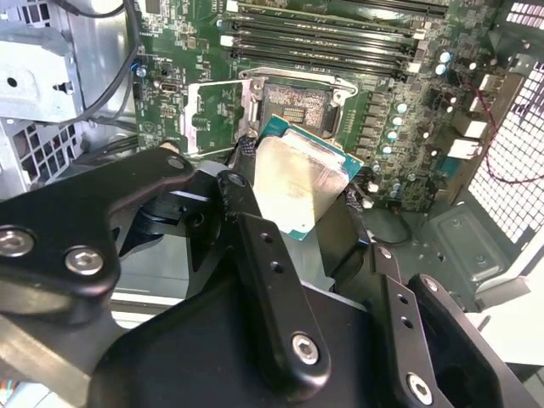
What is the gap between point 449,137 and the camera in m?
0.295

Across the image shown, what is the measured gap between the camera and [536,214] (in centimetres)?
22.6

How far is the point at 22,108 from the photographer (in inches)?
8.69

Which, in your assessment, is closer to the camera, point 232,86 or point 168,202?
point 168,202

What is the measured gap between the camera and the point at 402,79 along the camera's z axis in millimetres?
272

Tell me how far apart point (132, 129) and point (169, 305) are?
7.32 inches

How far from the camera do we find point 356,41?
0.874ft

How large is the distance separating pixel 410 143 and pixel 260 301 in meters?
0.294

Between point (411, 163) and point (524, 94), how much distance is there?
0.105 m

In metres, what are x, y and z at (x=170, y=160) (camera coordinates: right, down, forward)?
(-0.030, -0.013, 0.101)

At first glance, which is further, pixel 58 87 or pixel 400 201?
pixel 400 201

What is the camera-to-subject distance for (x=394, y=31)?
258 mm

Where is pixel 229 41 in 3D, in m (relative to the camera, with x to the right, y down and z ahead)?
(-0.031, -0.122, 0.254)

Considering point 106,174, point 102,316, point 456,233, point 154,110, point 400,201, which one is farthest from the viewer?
point 400,201

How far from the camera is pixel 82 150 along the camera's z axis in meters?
0.340

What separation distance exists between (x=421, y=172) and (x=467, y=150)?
0.172 feet

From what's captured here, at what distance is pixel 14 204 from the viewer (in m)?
0.065

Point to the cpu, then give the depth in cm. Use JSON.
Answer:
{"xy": [302, 182], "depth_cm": 14.2}
